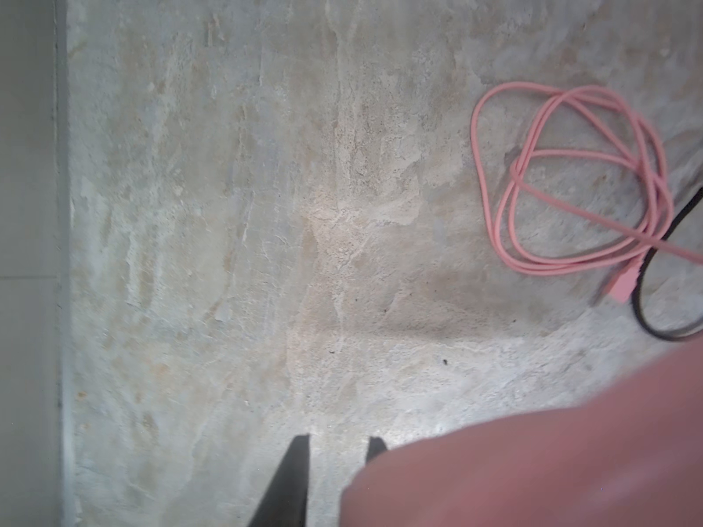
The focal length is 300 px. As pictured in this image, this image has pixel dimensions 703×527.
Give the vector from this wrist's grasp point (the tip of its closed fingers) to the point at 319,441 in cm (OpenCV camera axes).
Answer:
(-2.3, 9.4, 16.6)

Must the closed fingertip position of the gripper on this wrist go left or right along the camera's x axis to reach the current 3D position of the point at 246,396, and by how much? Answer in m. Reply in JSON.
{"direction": "left", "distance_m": 0.089}

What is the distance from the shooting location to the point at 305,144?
260mm

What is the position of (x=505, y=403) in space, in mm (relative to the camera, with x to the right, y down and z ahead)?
(133, 115, 258)

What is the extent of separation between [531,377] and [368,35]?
307 mm

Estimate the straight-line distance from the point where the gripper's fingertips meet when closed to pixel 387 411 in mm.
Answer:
184

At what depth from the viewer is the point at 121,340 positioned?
25.7cm

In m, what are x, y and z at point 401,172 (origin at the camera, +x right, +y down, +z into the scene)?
(0.042, -0.072, 0.260)

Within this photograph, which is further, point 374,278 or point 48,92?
point 48,92

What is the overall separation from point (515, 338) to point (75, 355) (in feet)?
1.311

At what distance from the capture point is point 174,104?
0.260 metres

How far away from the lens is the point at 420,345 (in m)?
0.259

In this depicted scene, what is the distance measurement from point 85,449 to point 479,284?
0.390 metres

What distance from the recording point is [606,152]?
26.2cm

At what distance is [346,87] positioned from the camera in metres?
0.261

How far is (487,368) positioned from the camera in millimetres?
259

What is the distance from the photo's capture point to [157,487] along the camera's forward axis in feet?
0.838

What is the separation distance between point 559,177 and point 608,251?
69 millimetres

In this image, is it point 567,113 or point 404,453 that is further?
point 567,113

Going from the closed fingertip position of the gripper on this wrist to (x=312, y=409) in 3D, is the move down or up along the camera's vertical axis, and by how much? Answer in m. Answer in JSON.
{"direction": "down", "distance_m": 0.068}

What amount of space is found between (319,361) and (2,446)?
0.312 meters

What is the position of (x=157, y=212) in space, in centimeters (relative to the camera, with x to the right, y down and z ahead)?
(-17.5, -4.3, 25.9)

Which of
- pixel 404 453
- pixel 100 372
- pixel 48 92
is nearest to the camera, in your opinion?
pixel 404 453

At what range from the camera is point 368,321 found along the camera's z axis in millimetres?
259

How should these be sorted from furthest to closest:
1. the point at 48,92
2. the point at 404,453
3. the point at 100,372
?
1. the point at 48,92
2. the point at 100,372
3. the point at 404,453

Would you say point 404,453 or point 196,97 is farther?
point 196,97

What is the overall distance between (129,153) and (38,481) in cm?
33.4
